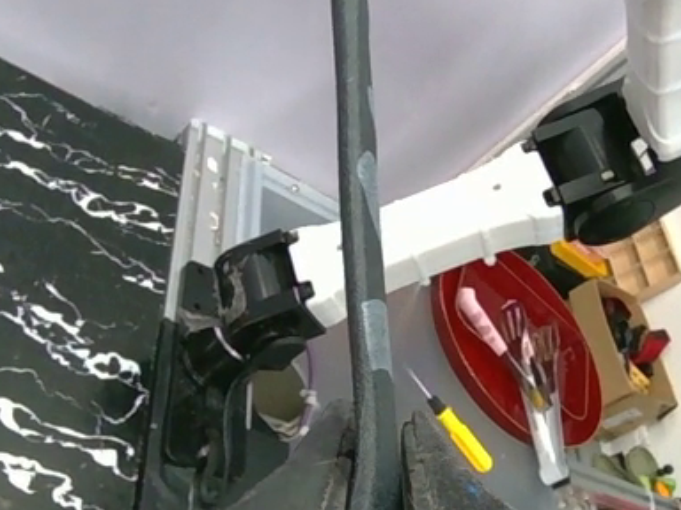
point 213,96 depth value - 806 millimetres.
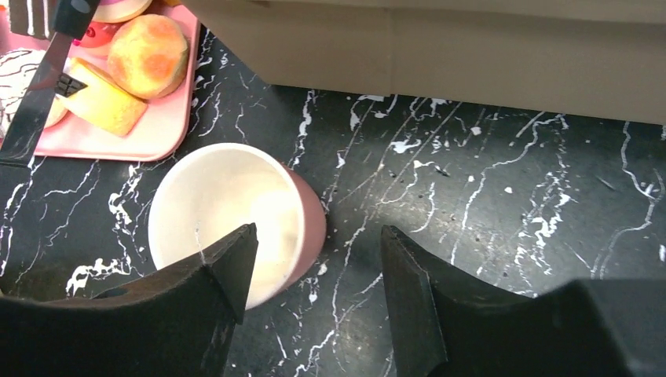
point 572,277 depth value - 229 millimetres.
